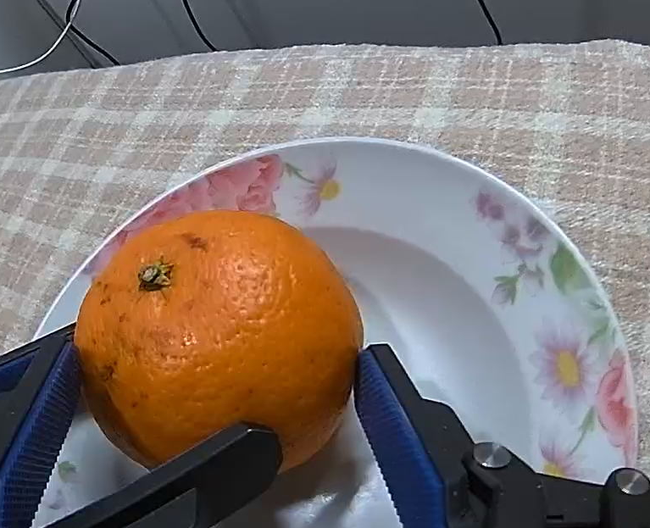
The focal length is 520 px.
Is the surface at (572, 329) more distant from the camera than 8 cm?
Yes
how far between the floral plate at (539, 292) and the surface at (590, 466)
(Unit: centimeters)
About 4 cm
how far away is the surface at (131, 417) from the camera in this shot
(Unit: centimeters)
About 11 cm
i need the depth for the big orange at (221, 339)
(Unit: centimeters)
About 10 cm
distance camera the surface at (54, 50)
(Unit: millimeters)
About 505 mm
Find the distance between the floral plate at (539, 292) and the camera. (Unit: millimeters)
About 124 mm
